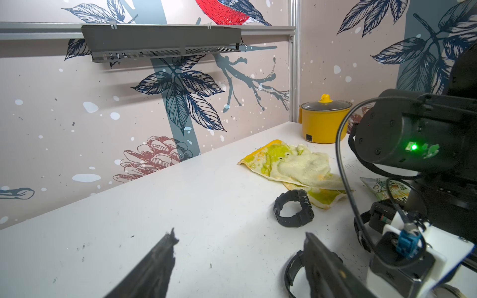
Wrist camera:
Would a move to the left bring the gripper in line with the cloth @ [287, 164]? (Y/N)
N
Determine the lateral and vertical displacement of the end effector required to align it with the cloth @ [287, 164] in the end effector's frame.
right: 14.9 cm, down: 18.3 cm
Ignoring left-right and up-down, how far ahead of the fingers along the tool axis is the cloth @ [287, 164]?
36.0 cm
